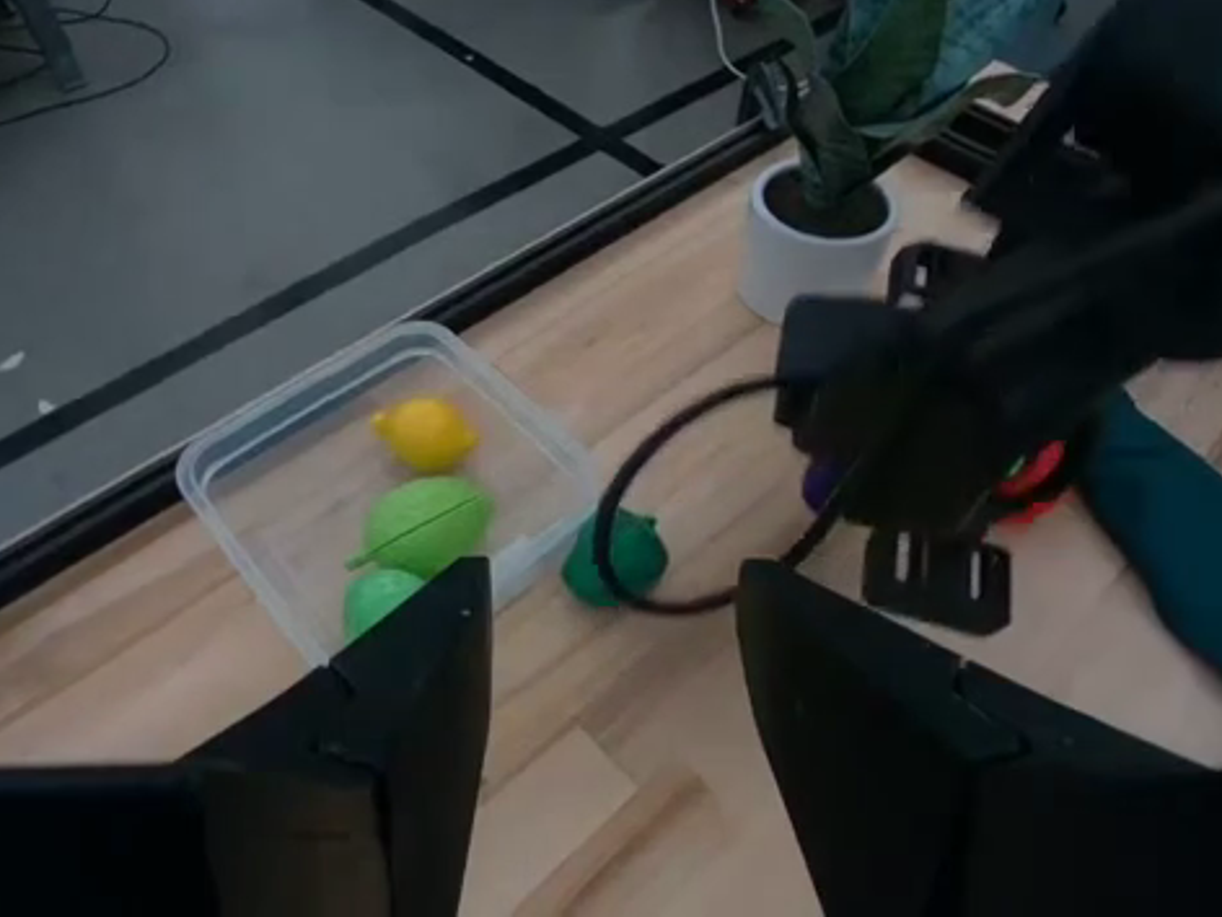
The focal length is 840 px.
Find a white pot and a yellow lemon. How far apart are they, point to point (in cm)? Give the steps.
White pot: pixel (798, 265), depth ≈ 54.1 cm
Yellow lemon: pixel (423, 426), depth ≈ 48.1 cm
Gap across the image ≈ 25.7 cm
Depth gap = 54.1 - 48.1 = 6.0 cm
Total distance = √(gap across the image² + depth gap²) = √(25.7² + 6.0²) = 26.4 cm
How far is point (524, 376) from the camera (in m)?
0.556
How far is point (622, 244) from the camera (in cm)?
63.9
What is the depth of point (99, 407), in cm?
168.4
